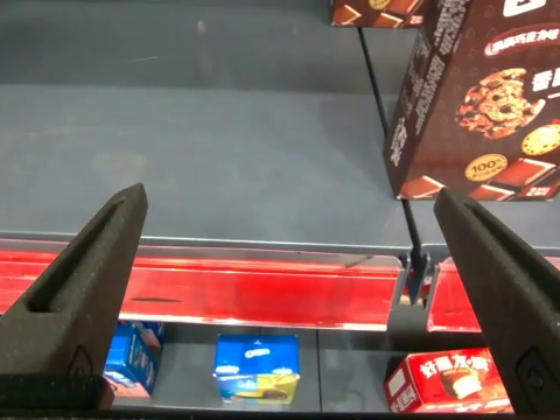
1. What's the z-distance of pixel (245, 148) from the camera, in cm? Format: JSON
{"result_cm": 24.7}
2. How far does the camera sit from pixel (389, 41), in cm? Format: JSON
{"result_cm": 34.0}
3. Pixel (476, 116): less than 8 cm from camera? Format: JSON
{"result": false}
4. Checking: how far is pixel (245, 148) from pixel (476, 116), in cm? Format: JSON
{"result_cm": 13.3}
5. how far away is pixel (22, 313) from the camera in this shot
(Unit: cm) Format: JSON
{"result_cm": 7.3}
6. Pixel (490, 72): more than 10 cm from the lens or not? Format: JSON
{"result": true}
